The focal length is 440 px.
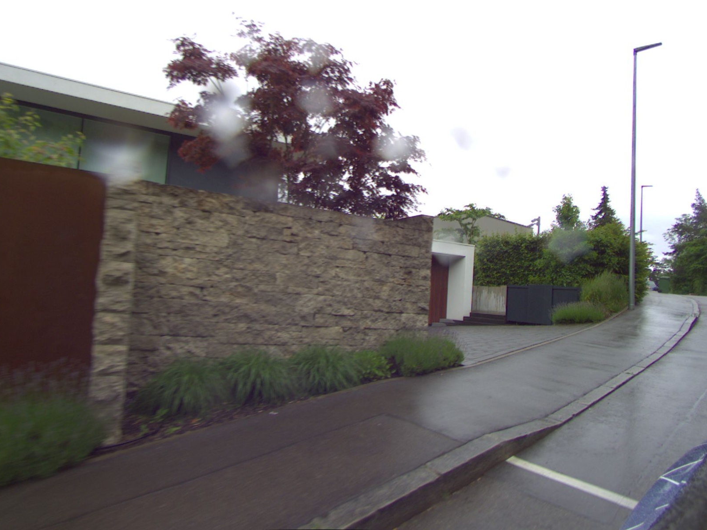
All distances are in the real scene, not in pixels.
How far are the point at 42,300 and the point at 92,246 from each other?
498 mm

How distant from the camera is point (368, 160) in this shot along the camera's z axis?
20.3 ft

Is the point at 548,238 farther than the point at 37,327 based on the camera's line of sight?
Yes

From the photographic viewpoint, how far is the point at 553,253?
618 inches

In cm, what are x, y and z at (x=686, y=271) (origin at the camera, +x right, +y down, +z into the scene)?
(4424, 84, 6203)

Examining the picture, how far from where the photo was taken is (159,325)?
14.9 feet

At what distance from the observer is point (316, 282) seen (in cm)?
550

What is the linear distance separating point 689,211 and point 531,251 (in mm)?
62087

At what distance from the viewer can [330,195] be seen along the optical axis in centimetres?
714

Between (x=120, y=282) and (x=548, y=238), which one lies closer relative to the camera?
(x=120, y=282)

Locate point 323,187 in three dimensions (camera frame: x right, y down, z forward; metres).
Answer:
(-0.51, -1.24, 7.30)

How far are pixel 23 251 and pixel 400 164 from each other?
4672 millimetres

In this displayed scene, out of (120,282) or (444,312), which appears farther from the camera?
(444,312)

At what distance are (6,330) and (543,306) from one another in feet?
45.5

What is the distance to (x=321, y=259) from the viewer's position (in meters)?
5.53

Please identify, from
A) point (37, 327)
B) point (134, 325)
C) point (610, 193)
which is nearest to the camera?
point (37, 327)

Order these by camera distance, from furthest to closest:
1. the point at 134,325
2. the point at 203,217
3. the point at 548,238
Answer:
the point at 548,238 → the point at 203,217 → the point at 134,325

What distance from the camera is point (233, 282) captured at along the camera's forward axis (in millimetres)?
4969

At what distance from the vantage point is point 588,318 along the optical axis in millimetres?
11692

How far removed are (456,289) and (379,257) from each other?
1147 centimetres

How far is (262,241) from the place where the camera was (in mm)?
5166

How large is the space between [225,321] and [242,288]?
0.42 m

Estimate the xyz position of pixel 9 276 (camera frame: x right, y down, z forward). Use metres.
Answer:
(-2.42, 0.08, 2.93)
